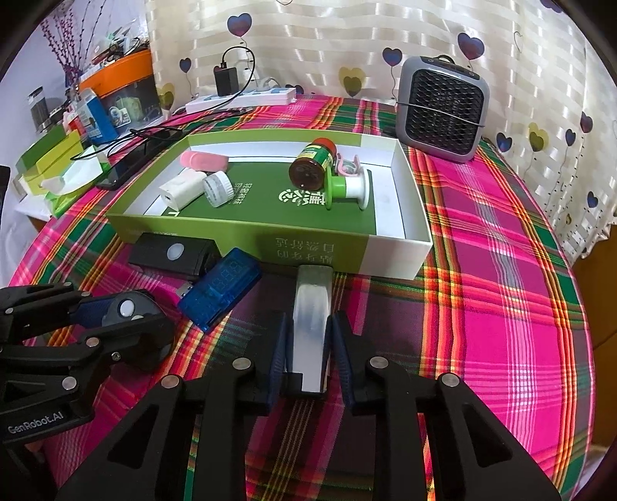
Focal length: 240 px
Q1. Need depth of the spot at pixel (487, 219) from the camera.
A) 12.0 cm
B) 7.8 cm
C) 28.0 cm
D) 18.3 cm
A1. D)

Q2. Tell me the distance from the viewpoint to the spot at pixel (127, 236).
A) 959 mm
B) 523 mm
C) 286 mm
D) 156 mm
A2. D)

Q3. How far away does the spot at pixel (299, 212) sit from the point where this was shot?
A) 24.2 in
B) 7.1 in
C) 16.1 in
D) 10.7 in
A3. B)

